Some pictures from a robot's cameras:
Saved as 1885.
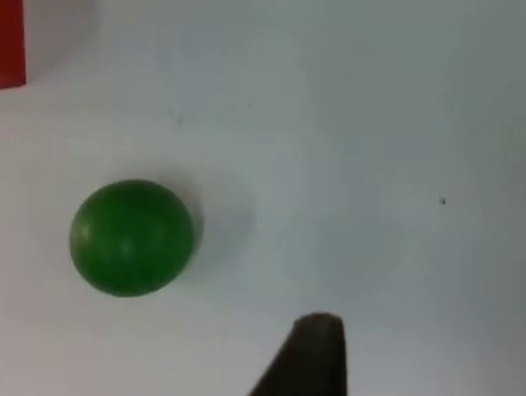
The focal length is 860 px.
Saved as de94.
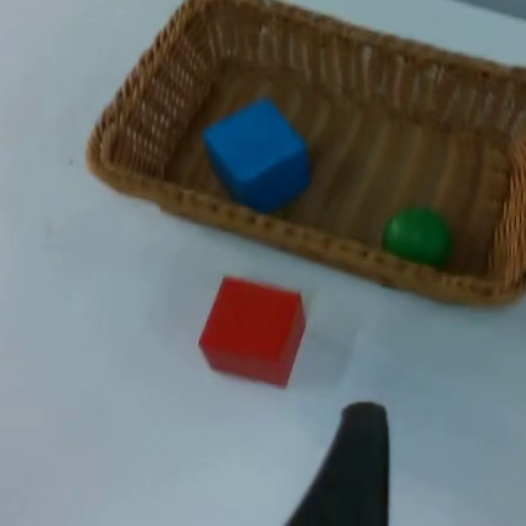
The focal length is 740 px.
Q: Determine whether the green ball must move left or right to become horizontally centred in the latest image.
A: left
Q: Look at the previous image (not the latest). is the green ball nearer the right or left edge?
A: left
